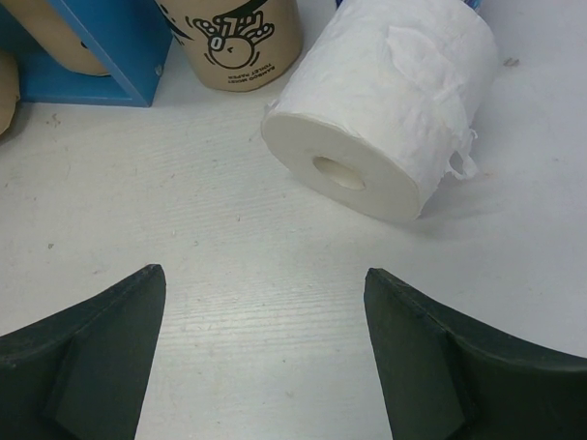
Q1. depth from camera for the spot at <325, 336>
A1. Approximately 283 millimetres.

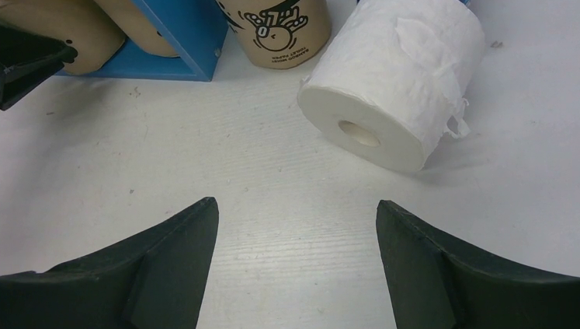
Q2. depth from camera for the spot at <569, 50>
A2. Approximately 291 millimetres.

